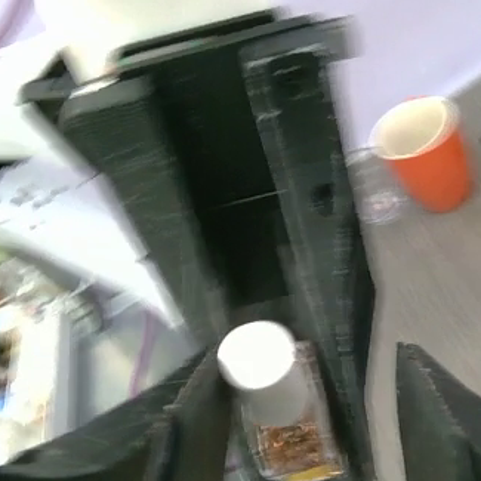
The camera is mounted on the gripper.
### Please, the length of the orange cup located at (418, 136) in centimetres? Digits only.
11.5

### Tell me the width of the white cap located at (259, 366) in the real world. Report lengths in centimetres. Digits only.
1.5

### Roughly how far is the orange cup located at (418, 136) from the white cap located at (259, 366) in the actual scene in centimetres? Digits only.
51.4

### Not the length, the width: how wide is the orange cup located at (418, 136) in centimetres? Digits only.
8.0

